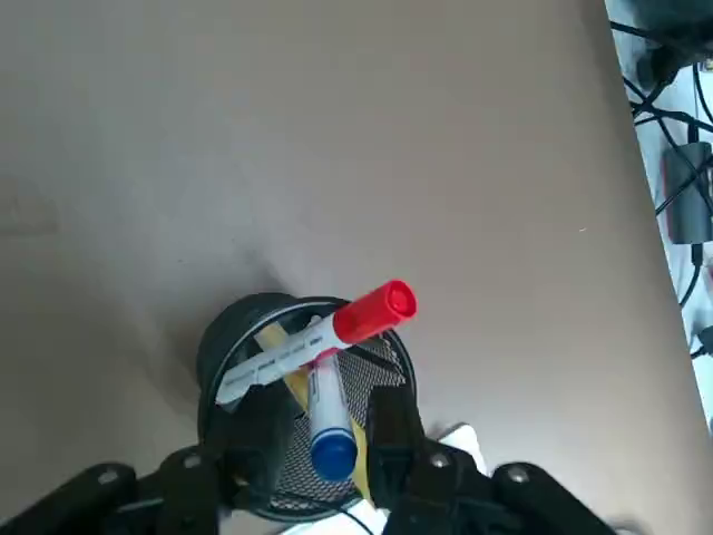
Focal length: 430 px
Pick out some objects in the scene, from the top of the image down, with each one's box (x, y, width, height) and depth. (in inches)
black cable: [609, 21, 104, 36]; 15.3 in
black cable: [629, 101, 84, 32]; 15.7 in
black cable: [687, 125, 13, 19]; 15.7 in
black cable: [680, 243, 23, 65]; 16.2 in
red marker: [216, 280, 202, 125]; 5.8 in
blue marker: [309, 356, 49, 125]; 5.3 in

